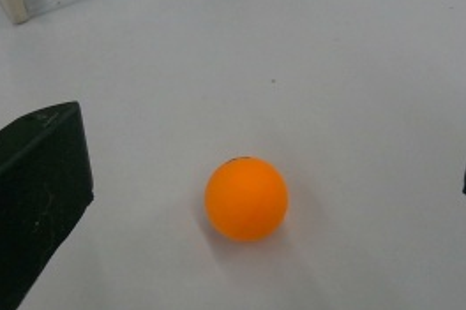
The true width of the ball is 1.6 in.
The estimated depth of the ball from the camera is 6.7 in.
